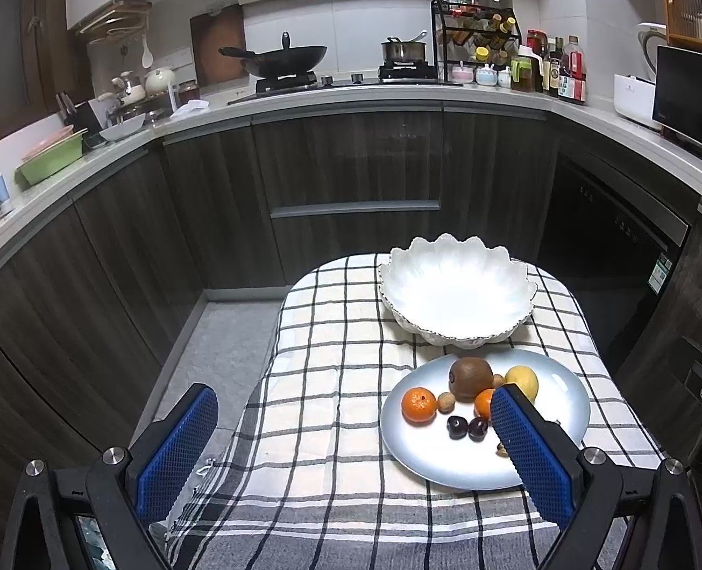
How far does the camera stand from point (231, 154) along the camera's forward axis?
99.1 cm

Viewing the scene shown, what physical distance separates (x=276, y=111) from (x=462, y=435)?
3.190 ft

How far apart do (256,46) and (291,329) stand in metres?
1.37

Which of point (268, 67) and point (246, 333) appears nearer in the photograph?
point (268, 67)

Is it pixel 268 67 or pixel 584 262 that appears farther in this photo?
pixel 268 67

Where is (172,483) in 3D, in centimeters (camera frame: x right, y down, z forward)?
(-5.0, 5.5, 7.1)

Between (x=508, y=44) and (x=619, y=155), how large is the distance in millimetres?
821

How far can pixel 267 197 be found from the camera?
3.594ft

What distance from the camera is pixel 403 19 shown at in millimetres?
1098

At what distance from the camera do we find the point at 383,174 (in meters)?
1.03

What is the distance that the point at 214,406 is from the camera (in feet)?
0.34

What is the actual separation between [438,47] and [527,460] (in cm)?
155.2

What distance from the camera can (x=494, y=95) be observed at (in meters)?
0.81

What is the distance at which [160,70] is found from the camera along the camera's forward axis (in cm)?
113.3

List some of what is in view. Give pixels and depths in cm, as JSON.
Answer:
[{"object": "plate", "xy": [561, 399], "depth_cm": 40.3}]

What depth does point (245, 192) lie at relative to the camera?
1082mm

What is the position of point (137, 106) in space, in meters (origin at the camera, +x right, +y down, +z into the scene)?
(-1.036, -0.871, 1.187)

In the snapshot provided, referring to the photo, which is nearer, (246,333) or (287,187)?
(287,187)
